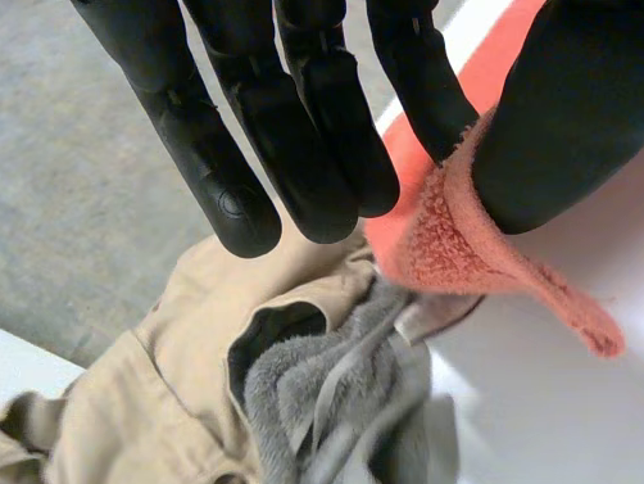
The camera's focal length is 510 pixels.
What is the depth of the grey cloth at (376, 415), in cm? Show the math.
True span ≈ 10.0 cm
Endpoints: (248, 415), (453, 415)
Span in the image = 453 − 248 = 205 px
Distance = focal length × true span ÷ span in the image = 510 × 10.0 ÷ 205 = 24.9 cm
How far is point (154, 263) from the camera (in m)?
0.619
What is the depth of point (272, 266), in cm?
35.3
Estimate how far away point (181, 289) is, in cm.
40.8
